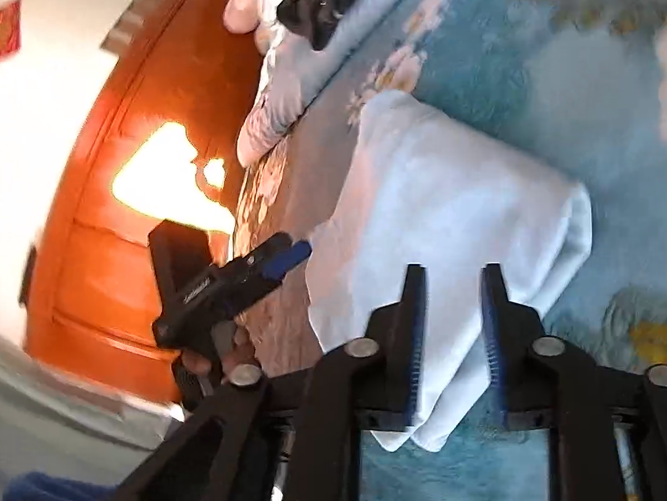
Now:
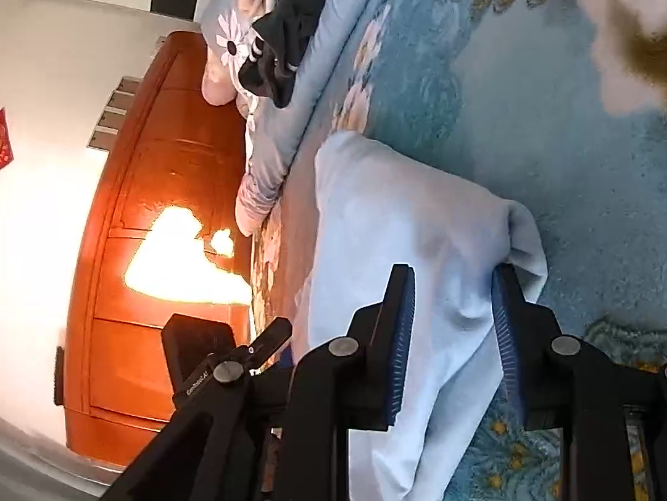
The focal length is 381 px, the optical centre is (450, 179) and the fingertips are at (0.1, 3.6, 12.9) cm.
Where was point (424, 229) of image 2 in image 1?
[501, 199]
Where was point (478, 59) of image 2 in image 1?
[553, 63]
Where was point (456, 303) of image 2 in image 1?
[517, 262]
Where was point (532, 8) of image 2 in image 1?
[612, 37]
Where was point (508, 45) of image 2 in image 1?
[585, 60]
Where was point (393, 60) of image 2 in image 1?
[456, 37]
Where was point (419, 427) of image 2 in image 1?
[451, 366]
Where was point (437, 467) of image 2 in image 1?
[457, 402]
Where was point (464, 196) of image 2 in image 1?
[544, 178]
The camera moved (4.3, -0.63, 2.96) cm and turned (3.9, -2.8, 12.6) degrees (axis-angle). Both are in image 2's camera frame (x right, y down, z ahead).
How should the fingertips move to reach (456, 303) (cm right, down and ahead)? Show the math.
In image 1: (517, 262)
Lens distortion: small
With the camera's turn undone = (517, 262) rotated by (-3.9, 2.8, -12.6) degrees = (557, 271)
Disparity in x = 557 - 456 = 101 px
Pixels from centre = 557 - 450 = 107 px
Depth = (focal length * move right - pixels from centre * move ahead) / disparity = (381 * 4.3 - 107 * 2.96) / 101 = (1638.3 - 316.72) / 101 = 1321.58 / 101 = 13.1 cm
Right of the camera = (x - centre x) * depth / focal length = (456 - 450) * 13.1 / 381 = 0.2 cm
Down from the camera = (y - centre y) * depth / focal length = (303 - 179) * 13.1 / 381 = 4.3 cm
Offset = (right, down, depth) - fingertips = (0.2, 4.3, 13.1) - (0.1, 3.6, 12.9) = (0.1, 0.7, 0.2) cm
Would closing now pinch that exact spot? yes
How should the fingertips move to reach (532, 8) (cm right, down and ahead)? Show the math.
In image 1: (612, 37)
Lens distortion: too large to triangulate
Depth: about 15.4 cm
Right of the camera: about 3.6 cm
Down from the camera: about -7.6 cm
Offset = (right, down, depth) - fingertips = (3.6, -7.6, 15.4) - (0.1, 3.6, 12.9) = (3.5, -11.2, 2.5) cm
Would closing now pinch that exact spot? no
